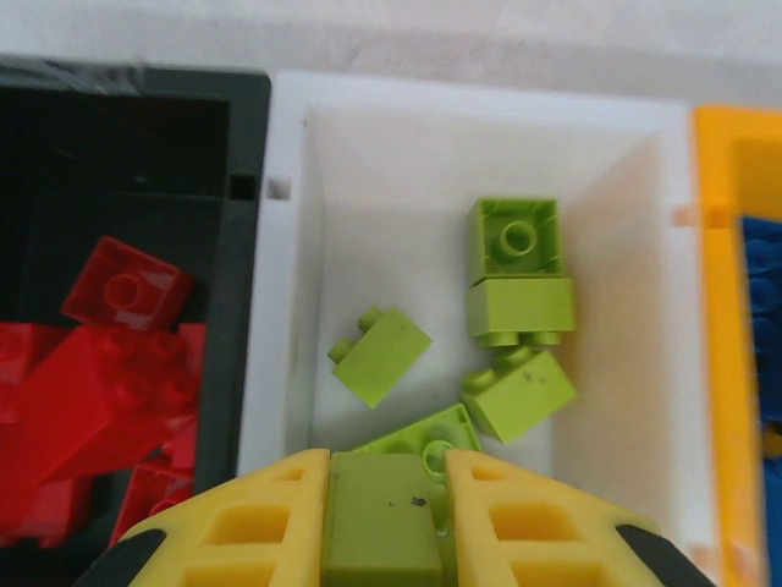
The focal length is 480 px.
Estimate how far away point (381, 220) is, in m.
0.204
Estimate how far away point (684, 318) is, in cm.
12.7
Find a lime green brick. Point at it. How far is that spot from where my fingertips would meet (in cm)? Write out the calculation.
Where the fingertips would meet: pixel (388, 476), depth ≈ 9.3 cm
Lime green brick: pixel (370, 363), depth ≈ 16.4 cm
Ahead = object depth - fingertip depth = 16.4 - 9.3 = 7.1 cm
Right of the fingertips ≈ -0.5 cm
Down from the fingertips ≈ -1.2 cm
Distance = √(ahead² + right² + down²) = √(7.1² + (-0.5)² + (-1.2)²) = 7.2 cm
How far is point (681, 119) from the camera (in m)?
0.137
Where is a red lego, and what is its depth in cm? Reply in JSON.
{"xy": [126, 286], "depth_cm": 17.4}
